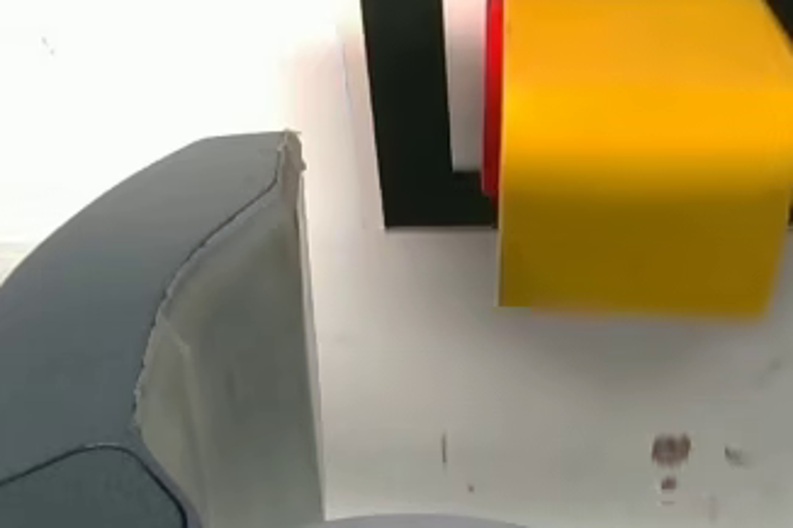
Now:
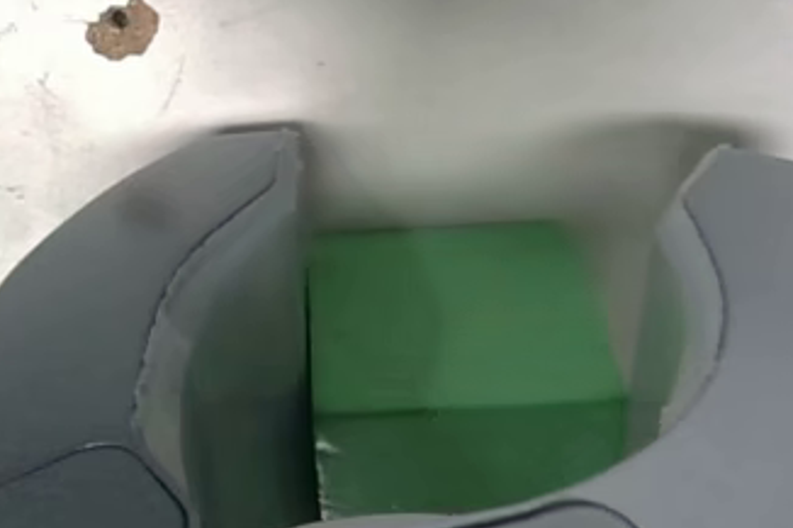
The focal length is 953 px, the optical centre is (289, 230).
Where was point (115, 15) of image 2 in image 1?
out of view
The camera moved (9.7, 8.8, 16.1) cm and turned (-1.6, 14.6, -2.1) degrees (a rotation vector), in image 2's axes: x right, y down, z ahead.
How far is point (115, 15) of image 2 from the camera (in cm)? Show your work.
Same point in image 1: out of view, so can't triangulate
Estimated depth ≈ 13.0 cm
